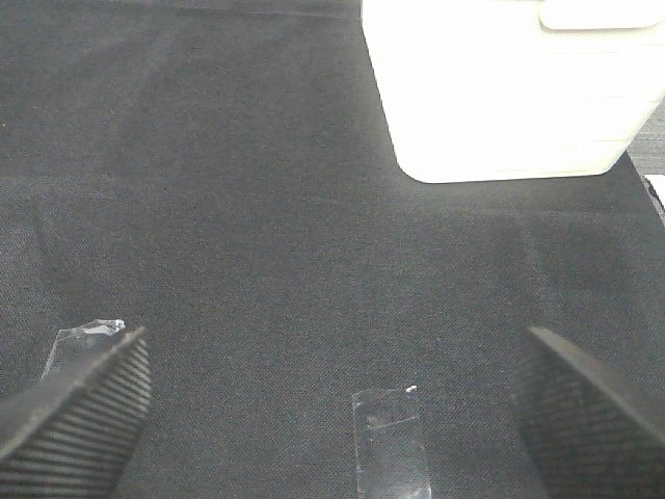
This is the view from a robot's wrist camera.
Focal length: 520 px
Give the depth of the spot at (133, 209) relative to the camera. Give it in cm. No need to be exact. Don't use digits.

forty-four centimetres

Would you say the spot at (566, 239) or the spot at (623, 345) is farther from the camera?

the spot at (566, 239)

Need the camera-distance difference: the spot at (248, 283) minus the spot at (280, 464). Give it in cm. No need to be exact. Don't use digits.

eight centimetres

